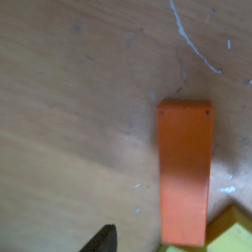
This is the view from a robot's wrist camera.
1. What distance is point (x=59, y=123) from the camera at (cm)? Just the number.
12.7
2. Need depth of the loose orange block near (x=183, y=170) from the camera. (Unit: cm) Just the number.
9.4
3. Range to the slanted yellow block near (x=233, y=239) (cm)? Just the number.
10.3
4. Point (x=147, y=215) and point (x=230, y=224): which is further from the camera?
point (x=147, y=215)
5. Is it more than 4 cm from the camera to point (x=169, y=39)? Reply YES or NO.
YES
6. is the camera less than 5 cm away from point (x=91, y=45)
Reply YES or NO.
NO
